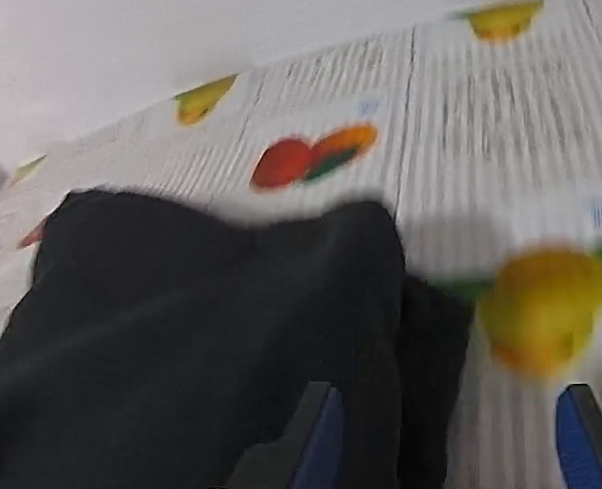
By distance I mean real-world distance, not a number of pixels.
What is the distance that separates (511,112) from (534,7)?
119 millimetres

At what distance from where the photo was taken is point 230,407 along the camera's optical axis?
181 mm

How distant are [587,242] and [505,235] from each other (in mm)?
38

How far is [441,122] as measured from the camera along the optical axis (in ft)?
1.008

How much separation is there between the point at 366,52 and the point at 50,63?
0.320 m

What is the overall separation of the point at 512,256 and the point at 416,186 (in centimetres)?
7.3

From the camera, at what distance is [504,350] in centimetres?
20.4

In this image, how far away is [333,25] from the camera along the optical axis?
1.367 ft

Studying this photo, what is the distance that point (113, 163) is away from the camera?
0.472 meters

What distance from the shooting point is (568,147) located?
0.251 m

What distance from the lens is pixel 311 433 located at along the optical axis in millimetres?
100

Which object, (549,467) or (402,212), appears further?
(402,212)

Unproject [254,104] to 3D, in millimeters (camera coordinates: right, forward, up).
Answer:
(-38, 418, 105)

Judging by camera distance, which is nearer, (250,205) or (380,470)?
(380,470)

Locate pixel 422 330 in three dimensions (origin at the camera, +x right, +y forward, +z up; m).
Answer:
(0.046, 0.208, -0.033)

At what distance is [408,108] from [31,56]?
0.394 m

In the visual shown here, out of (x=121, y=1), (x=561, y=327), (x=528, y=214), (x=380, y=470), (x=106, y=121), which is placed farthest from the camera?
(x=106, y=121)

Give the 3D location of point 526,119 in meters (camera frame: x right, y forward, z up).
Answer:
(0.118, 0.278, 0.068)

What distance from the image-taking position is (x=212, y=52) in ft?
1.508

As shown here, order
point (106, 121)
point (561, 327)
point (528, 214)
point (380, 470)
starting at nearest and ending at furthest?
point (380, 470) → point (561, 327) → point (528, 214) → point (106, 121)

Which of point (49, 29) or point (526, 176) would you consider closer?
point (526, 176)

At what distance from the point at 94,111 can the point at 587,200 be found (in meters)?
0.476

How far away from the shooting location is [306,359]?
0.600ft
